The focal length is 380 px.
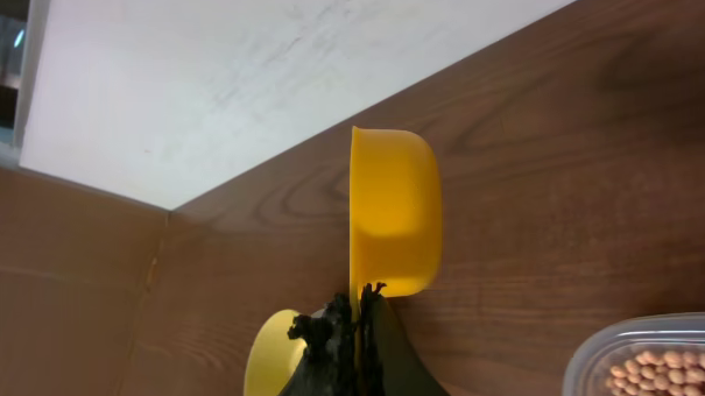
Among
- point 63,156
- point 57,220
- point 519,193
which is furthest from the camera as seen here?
point 57,220

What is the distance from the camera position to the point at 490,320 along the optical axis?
29.8cm

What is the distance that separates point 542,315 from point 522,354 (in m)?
0.032

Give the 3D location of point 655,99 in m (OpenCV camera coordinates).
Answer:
(0.211, -0.069, 0.263)

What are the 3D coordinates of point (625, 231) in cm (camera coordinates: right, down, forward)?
(18.1, 2.2, 25.2)

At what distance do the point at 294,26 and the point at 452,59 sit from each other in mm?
175

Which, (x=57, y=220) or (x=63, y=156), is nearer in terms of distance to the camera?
(x=63, y=156)

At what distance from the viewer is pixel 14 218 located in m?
0.817

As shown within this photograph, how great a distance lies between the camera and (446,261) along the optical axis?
344mm

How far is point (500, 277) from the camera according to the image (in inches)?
11.94

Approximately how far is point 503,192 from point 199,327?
583 millimetres

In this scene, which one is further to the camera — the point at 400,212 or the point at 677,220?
the point at 677,220

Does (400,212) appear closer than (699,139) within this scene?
Yes

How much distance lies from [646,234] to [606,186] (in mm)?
41

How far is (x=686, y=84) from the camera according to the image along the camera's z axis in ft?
0.828

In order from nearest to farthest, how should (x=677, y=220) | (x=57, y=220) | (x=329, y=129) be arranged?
(x=677, y=220) → (x=329, y=129) → (x=57, y=220)

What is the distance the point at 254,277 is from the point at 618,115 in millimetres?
500

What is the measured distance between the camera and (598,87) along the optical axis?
29.5 centimetres

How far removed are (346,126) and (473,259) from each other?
10.99 inches

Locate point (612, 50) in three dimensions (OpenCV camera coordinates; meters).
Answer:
(0.204, -0.116, 0.296)

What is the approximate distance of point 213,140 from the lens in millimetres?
632

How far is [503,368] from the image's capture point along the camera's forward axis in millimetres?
279

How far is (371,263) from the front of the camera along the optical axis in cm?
9.2
